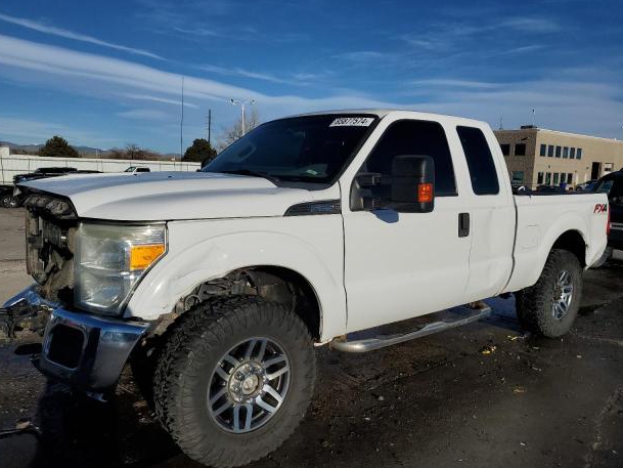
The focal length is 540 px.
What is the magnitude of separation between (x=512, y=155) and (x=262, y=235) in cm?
6128

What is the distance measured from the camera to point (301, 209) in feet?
10.4

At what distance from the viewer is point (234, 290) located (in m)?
3.28

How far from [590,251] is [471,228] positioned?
231cm

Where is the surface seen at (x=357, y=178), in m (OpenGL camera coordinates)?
(0.30, 0.36, -3.45)

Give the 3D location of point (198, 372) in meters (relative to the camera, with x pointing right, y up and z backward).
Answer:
(-0.57, -0.70, -2.73)

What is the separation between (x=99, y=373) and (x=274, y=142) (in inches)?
91.2

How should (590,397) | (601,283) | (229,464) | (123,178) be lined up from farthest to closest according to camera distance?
1. (601,283)
2. (590,397)
3. (123,178)
4. (229,464)

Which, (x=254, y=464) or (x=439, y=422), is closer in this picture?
(x=254, y=464)

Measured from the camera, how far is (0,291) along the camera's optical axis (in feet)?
22.2

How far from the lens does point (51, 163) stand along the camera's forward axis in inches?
1433

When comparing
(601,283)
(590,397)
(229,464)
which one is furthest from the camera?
(601,283)

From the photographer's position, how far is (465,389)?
423 cm

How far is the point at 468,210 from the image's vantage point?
165 inches

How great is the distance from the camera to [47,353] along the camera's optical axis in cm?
278

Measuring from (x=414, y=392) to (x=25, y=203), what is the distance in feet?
10.1

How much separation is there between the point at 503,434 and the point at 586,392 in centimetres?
118

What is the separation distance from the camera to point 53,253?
10.7ft

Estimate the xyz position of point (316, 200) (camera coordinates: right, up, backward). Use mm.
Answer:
(31, 204, -3237)

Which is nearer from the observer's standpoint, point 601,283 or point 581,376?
point 581,376

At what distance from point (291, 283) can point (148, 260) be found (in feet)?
3.34

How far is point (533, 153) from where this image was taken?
186ft

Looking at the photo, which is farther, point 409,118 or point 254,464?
point 409,118
